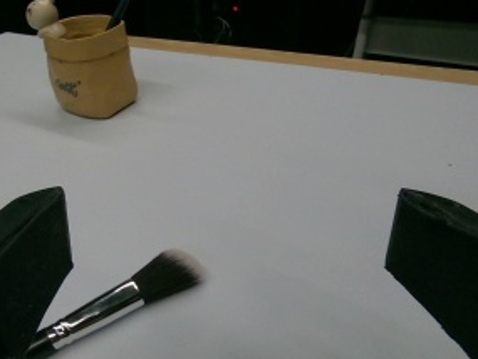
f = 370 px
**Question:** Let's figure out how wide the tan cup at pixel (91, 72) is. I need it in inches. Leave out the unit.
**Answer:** 3.0

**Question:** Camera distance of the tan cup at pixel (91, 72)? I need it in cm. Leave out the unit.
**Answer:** 31.9

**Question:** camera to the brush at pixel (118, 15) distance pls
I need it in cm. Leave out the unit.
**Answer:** 32.6

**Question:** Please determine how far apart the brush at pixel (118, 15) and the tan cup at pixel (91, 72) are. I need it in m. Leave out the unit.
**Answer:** 0.058

